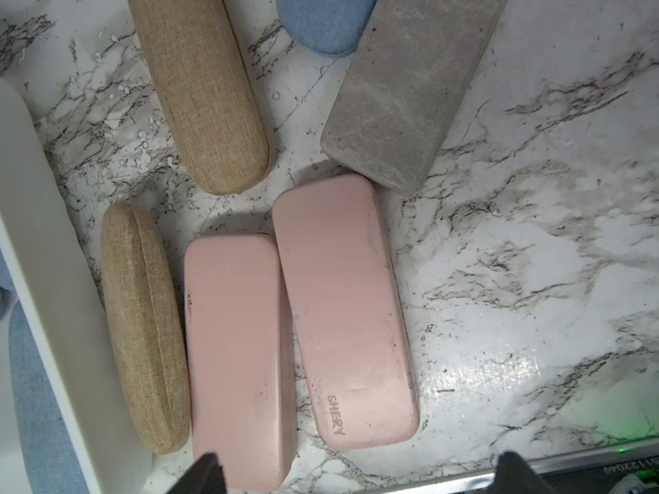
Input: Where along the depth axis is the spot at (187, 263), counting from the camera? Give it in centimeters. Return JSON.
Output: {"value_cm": 27.2}
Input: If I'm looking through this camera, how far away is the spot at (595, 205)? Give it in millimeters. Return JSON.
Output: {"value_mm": 233}
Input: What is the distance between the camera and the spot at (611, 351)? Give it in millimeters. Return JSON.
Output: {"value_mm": 233}
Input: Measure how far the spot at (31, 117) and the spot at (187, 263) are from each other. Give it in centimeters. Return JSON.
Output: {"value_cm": 17.4}
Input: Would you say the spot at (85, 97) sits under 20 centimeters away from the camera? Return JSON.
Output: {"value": false}
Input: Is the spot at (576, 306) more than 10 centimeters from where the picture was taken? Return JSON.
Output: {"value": true}
